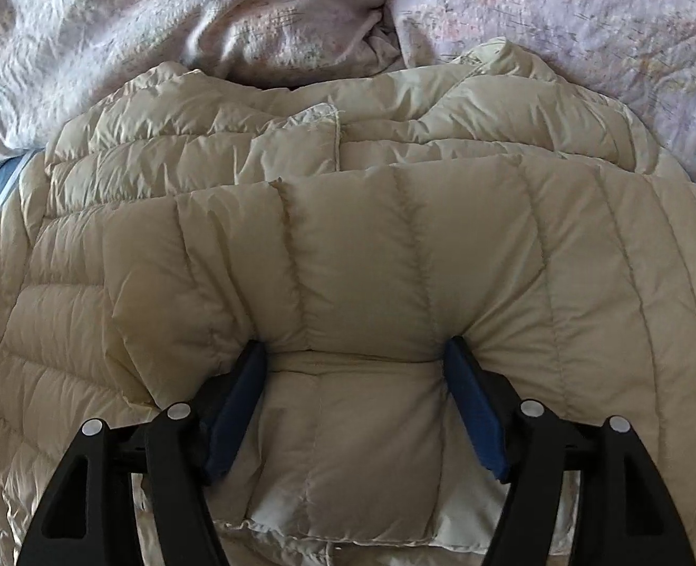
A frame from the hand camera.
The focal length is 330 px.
Tell me how far into the scene the surface at x=496, y=390 sits, measured from the camera. Reply in plain English. Relative to the camera, the surface at x=496, y=390 sits at a depth of 8.2 cm.
Work out how far the surface at x=432, y=266 is from the camera's viewpoint. Reply in plain English. Seen from the camera, the surface at x=432, y=266 lies at a depth of 10.8 cm.
Depth check: is the surface at x=512, y=21 in front of the surface at x=190, y=378 from the camera's point of view? Write 1 for yes and 0 for no. 0
Depth to the surface at x=433, y=120, please. Reply in plain English. Seen from the camera, the surface at x=433, y=120 lies at a depth of 19.6 cm.
